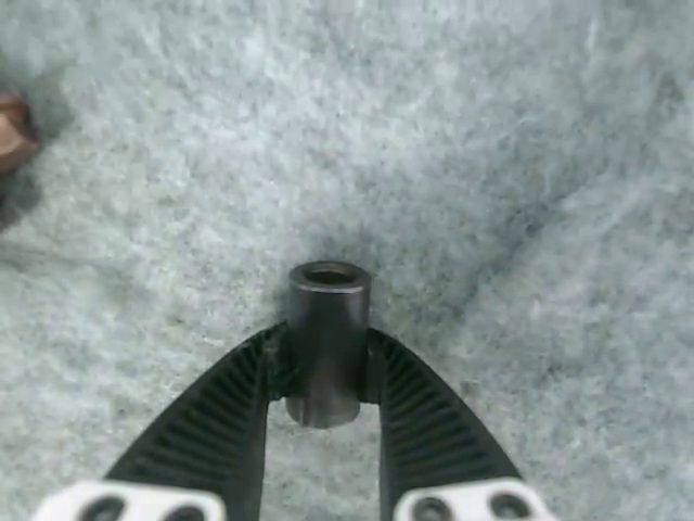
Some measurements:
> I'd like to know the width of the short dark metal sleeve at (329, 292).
1.7 cm
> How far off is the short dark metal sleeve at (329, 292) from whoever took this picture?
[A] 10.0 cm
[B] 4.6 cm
[A] 10.0 cm
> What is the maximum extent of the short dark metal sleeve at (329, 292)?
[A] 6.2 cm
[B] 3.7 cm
[B] 3.7 cm
